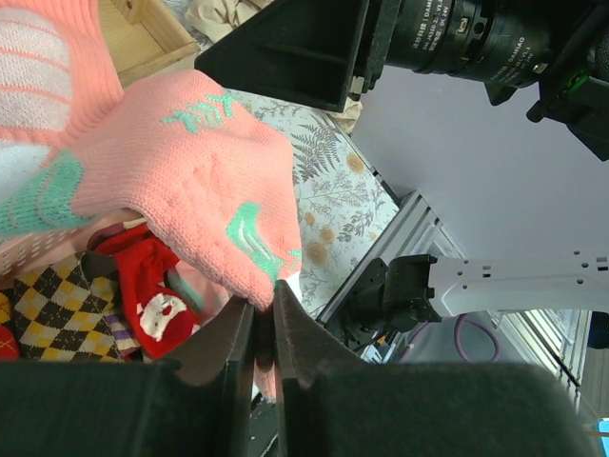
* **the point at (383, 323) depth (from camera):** 589 millimeters
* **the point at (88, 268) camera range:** 347 millimeters
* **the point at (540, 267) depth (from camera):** 458 millimeters
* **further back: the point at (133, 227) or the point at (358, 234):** the point at (358, 234)
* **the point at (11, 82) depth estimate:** 140 millimeters
